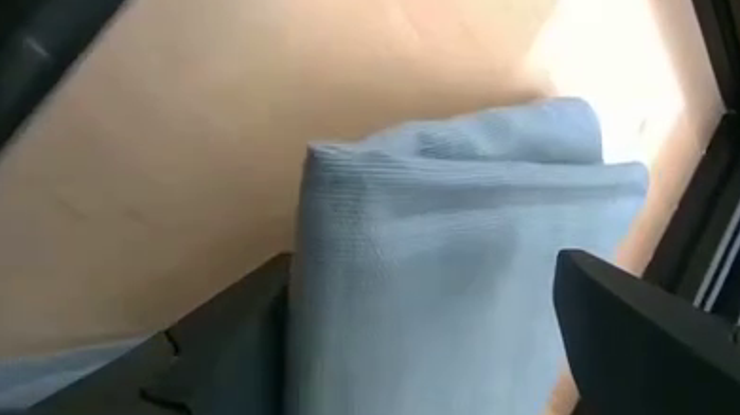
Operator: Is the folded napkin at (428, 296) left or right of the gripper, and by how much in millimetres? A rough figure will do.
Robot: left: 3 mm
